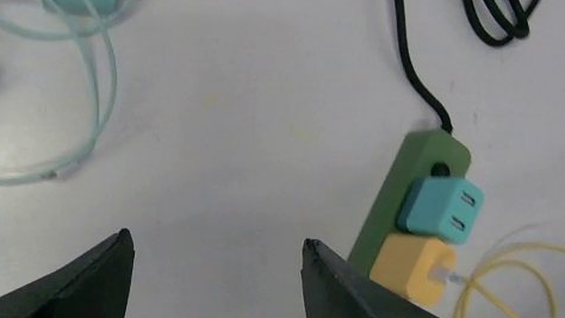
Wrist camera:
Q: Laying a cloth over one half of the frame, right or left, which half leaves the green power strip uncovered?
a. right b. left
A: b. left
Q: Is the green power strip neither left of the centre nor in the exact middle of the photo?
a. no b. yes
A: b. yes
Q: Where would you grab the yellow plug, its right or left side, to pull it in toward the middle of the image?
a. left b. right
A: a. left
